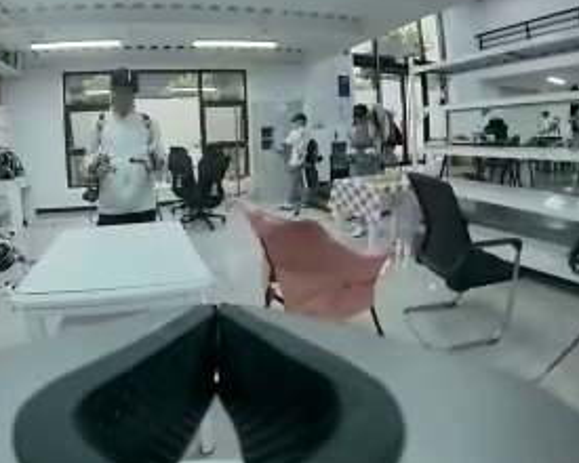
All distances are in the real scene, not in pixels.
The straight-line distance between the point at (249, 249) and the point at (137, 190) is 1.79 m.
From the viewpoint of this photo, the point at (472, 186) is 2.89 m away.
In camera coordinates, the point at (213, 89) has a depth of 4.47 m.
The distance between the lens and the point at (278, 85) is 4.90 m.
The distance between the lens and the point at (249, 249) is 3.32 m.
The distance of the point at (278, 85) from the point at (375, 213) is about 3.38 m.
